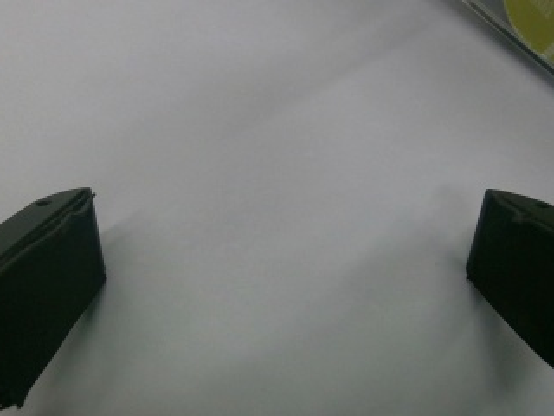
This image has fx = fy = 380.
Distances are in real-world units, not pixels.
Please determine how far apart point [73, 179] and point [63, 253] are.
32 millimeters
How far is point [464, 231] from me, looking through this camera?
94 millimeters
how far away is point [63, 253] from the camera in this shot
70 millimeters
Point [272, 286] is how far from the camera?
98 millimeters
